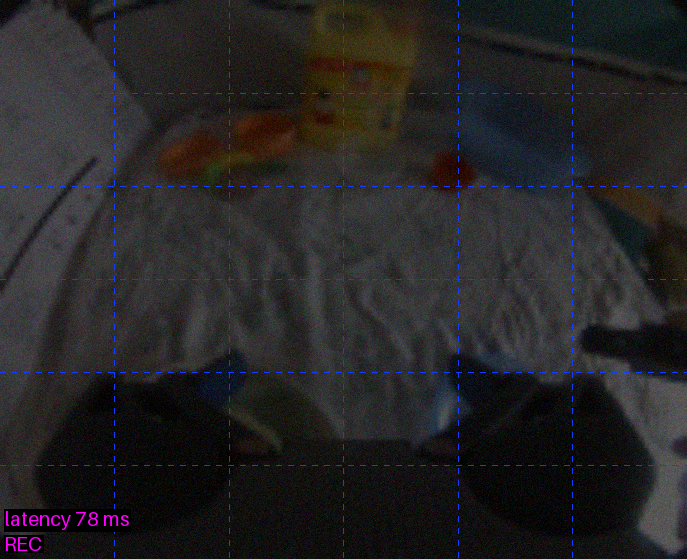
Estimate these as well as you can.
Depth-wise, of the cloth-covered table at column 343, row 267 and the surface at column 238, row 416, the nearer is the surface at column 238, row 416.
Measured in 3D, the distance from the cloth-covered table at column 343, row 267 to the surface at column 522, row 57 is 55.2 cm.
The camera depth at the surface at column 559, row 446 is 5.1 cm.
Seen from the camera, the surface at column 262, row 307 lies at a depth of 27.8 cm.
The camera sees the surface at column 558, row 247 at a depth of 38.9 cm.
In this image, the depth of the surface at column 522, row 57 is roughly 43.9 cm.
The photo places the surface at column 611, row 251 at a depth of 40.5 cm.
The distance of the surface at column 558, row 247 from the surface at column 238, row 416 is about 45.2 cm.
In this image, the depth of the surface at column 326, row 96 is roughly 39.5 cm.
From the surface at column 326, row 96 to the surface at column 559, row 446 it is 45.4 cm.
